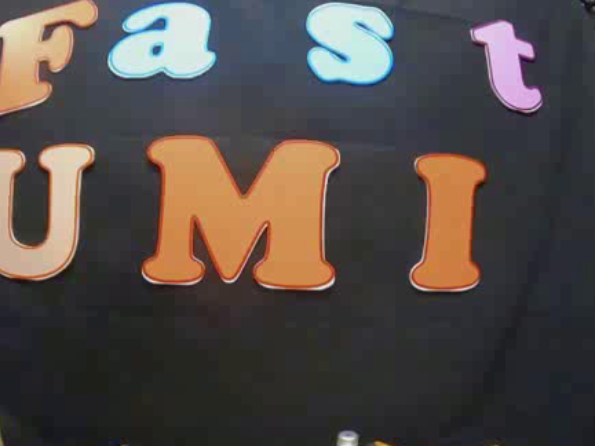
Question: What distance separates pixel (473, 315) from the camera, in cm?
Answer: Estimated at 83.7 centimeters.

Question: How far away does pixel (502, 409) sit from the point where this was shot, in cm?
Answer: Somewhere near 83.1 centimeters.

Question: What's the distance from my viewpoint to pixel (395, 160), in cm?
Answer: 84.2 centimeters or so.

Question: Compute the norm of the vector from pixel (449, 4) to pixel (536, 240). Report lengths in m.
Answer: Approximately 0.638 meters.

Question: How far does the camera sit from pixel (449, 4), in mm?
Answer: 900 millimeters or so.

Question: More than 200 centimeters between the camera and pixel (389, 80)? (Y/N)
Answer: N.

